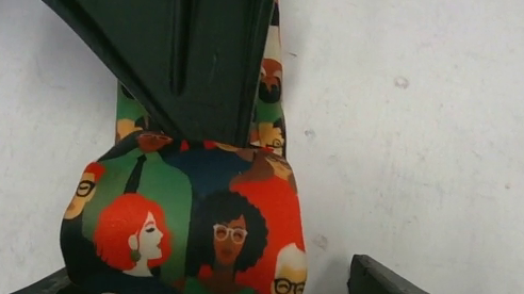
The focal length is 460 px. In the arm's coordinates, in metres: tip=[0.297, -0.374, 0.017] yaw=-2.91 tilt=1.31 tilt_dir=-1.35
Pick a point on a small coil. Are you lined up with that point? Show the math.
Small coil: at (187, 231)
Where the gripper would land if lowered vertically: (231, 268)
Error right in the image ≈ -0.009 m
Error up in the image ≈ -0.009 m (as if seen from straight overhead; perspective puts the point's pixel above the landing spot)
Image right, in the arm's axes = (cos(yaw), sin(yaw)) = (cos(-2.91), sin(-2.91)) = (-0.973, -0.230)
Image up, in the arm's axes = (-sin(yaw), cos(yaw)) = (0.230, -0.973)
Move = error right * image right + error up * image up = -0.009 * (-0.973, -0.230) + (-0.009) * (0.230, -0.973) = (0.007, 0.011) m
New position = tip + move = (0.297, -0.374) + (0.007, 0.011) = (0.304, -0.363) m
Length of the move = sqrt(0.007^2 + 0.011^2) = 0.013 m
Lined up (within 0.02 m)? 0.013 < 0.02, so yes
